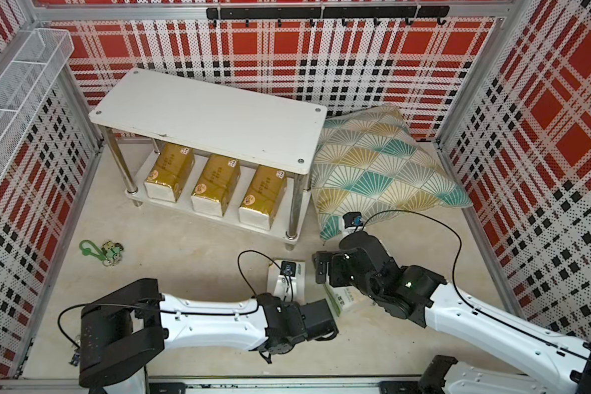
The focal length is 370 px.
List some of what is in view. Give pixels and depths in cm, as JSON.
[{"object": "green figure keychain", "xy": [110, 253], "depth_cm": 95.4}, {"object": "white two-tier shelf", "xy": [241, 159], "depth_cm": 73.9}, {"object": "green gold patterned cushion", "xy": [369, 162], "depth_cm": 95.3}]
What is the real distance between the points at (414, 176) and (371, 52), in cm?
37.6
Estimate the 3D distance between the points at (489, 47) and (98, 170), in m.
1.19
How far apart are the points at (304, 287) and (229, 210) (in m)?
0.28
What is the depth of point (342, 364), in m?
0.80
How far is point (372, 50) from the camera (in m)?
1.04
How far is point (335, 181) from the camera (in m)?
0.94
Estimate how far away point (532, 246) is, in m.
0.88
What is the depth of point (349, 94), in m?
1.17
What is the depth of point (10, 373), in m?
0.83
